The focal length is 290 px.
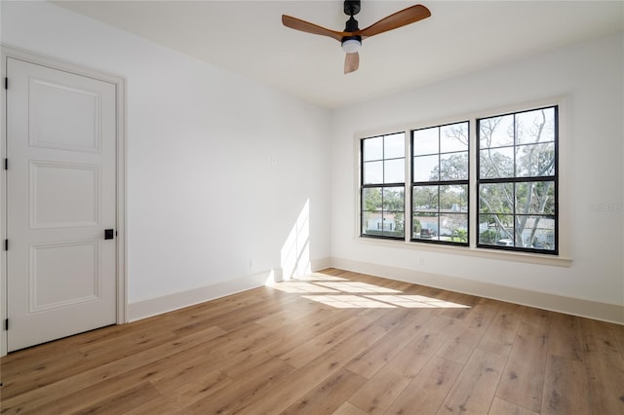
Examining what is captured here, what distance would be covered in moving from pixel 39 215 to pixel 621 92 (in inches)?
230

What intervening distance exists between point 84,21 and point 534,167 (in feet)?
16.9

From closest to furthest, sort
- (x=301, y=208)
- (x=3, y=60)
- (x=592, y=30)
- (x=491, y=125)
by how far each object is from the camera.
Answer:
(x=3, y=60)
(x=592, y=30)
(x=491, y=125)
(x=301, y=208)

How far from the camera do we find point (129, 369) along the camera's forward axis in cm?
222

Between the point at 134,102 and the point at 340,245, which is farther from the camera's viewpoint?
the point at 340,245

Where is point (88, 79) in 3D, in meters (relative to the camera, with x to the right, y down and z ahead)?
(-2.19, -1.25, 2.84)

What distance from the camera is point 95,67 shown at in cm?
288

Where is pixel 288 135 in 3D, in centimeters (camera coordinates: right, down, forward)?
(-40, -119, 484)

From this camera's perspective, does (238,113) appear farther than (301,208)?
No

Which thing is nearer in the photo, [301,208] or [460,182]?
[460,182]

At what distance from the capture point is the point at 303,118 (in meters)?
5.11

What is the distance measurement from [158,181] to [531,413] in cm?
378

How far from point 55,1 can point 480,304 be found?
17.8 ft

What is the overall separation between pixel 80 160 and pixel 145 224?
2.82ft

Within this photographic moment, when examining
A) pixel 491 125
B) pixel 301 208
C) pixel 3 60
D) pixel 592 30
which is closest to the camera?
pixel 3 60

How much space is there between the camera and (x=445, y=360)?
2.36m

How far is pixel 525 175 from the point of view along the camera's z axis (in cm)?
363

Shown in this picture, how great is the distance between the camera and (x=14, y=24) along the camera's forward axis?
2443 mm

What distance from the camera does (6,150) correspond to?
7.93 feet

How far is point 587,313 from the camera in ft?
10.5

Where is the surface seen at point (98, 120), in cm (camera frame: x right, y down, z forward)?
(-212, -87, 289)

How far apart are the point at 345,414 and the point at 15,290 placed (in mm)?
2873

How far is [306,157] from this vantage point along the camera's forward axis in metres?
5.18
